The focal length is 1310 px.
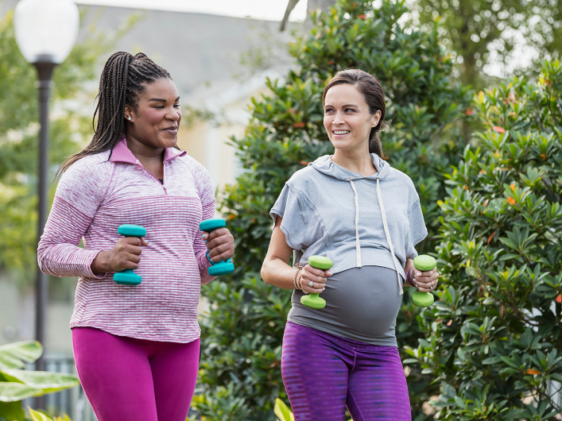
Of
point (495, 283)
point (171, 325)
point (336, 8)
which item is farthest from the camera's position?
point (336, 8)

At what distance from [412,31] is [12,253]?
19.0 meters

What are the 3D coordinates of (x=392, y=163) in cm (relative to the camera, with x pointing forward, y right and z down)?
(892, 76, -32)

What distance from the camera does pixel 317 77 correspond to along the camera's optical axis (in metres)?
9.75

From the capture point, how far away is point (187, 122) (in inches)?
1025

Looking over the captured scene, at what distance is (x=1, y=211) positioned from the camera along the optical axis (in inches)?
1061

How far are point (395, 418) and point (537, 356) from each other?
1.99 m

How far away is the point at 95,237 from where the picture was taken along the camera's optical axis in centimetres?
499

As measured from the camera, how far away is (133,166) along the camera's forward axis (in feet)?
16.8

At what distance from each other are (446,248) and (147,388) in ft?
10.4

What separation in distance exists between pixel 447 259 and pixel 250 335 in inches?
67.2

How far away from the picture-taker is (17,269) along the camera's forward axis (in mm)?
34450

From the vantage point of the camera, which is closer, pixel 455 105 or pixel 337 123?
pixel 337 123

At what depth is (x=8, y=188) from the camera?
28.8 m

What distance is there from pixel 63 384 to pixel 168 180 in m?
4.64

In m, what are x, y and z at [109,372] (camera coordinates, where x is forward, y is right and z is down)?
(4.71, -0.62, 0.58)

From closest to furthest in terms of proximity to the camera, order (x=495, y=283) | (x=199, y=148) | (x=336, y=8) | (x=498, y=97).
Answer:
1. (x=495, y=283)
2. (x=498, y=97)
3. (x=336, y=8)
4. (x=199, y=148)

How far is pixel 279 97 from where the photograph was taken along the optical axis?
9.46 meters

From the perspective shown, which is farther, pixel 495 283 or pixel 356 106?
pixel 495 283

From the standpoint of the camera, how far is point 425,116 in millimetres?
9276

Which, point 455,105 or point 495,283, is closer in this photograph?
point 495,283

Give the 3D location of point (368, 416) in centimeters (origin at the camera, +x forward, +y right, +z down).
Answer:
(494, 33, 78)

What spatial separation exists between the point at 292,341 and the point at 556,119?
139 inches
